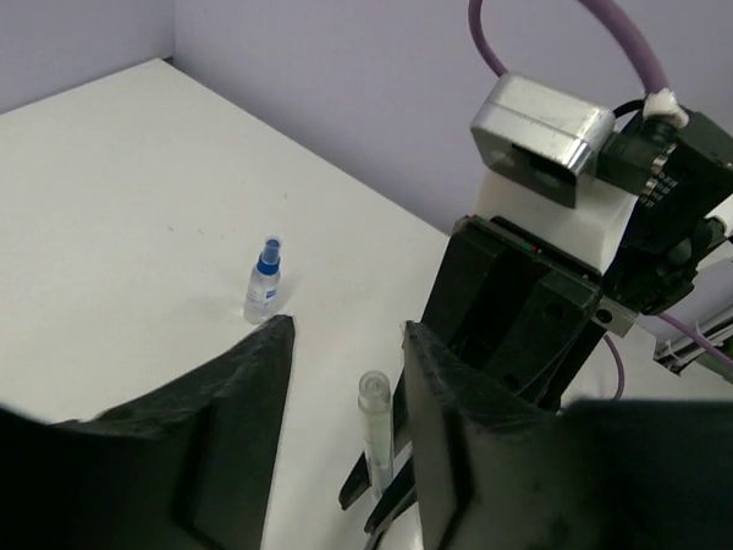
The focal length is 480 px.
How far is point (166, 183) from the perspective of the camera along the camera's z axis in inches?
26.14

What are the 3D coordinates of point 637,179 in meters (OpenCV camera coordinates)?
(0.090, -0.032, 0.159)

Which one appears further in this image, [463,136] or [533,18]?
[463,136]

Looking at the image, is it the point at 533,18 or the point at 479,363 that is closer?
the point at 479,363

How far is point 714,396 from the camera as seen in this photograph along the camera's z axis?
743mm

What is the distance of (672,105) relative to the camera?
15.7cm

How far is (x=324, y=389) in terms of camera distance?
1.783 ft

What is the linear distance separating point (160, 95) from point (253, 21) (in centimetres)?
19.4

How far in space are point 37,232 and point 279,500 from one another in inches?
16.17

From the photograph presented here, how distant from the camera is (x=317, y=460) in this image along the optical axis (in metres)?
0.490

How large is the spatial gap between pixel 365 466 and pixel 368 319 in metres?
0.431

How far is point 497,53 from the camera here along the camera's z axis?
62.9cm

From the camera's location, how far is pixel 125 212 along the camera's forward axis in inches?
24.06

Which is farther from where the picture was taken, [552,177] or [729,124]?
[729,124]

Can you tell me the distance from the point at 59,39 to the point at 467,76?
57.3 cm

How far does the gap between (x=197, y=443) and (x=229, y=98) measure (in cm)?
91.4

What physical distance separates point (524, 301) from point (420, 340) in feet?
0.291

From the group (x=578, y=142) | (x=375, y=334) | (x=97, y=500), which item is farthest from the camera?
(x=375, y=334)

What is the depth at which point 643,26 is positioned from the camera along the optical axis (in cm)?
54.1

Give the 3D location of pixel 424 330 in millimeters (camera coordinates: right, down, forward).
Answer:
(16, 15, 132)

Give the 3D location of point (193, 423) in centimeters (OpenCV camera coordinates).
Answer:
(-2.5, 2.1, 6.8)

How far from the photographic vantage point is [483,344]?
21.4 centimetres

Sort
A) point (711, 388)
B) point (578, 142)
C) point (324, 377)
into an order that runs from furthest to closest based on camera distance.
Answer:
point (711, 388)
point (324, 377)
point (578, 142)
